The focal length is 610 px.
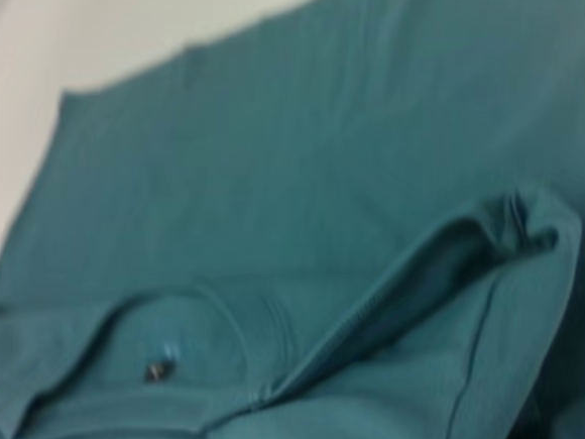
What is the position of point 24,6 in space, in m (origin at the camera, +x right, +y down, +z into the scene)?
(-0.432, -0.344, 1.001)

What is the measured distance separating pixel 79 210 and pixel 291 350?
0.989ft

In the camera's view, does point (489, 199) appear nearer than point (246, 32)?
Yes

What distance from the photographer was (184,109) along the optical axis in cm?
54.5

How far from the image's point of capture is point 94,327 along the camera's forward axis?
44.9 centimetres

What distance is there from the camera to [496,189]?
0.319m

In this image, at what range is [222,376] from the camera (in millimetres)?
359

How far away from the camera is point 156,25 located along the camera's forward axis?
67.1 cm

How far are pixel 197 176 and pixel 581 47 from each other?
280 mm

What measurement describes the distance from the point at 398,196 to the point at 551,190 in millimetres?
84

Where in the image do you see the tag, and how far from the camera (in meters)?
[157, 371], 0.391 meters

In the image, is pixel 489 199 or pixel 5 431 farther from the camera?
pixel 5 431

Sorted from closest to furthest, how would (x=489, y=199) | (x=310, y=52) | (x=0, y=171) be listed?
(x=489, y=199), (x=310, y=52), (x=0, y=171)

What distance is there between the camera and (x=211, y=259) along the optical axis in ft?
1.369

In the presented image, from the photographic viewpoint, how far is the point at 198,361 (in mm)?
377

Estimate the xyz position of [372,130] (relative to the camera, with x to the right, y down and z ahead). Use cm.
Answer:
(5.2, -5.8, 39.5)

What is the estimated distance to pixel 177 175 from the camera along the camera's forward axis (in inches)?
19.56

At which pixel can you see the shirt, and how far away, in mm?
[325, 175], 398 mm

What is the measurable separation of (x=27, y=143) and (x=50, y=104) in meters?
0.056
